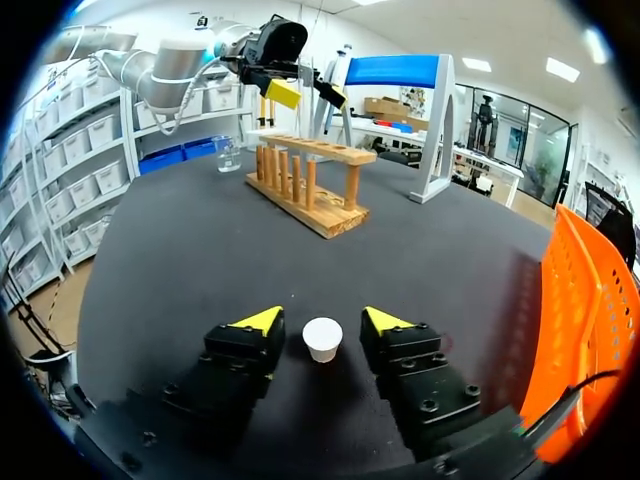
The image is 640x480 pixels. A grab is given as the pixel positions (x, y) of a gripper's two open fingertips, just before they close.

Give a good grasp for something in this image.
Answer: [[288, 345], [355, 348]]

